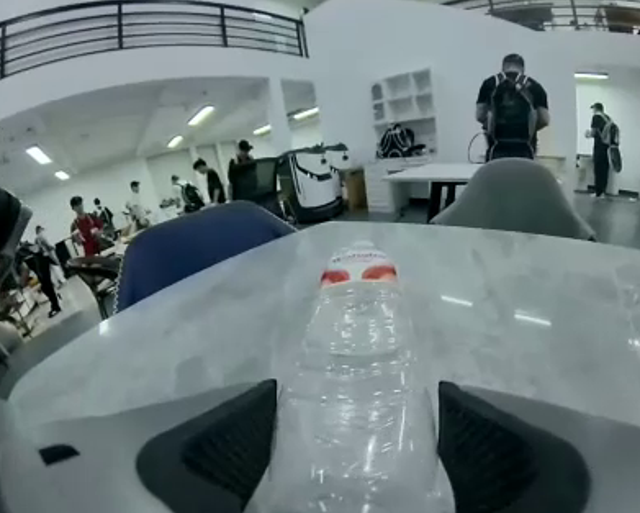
Measured from the camera, pixel (449, 64) is 2.34m away.
The camera is separated from pixel (377, 81) by 3.01m.
Measured from the camera, pixel (346, 38) is 3.10m away.
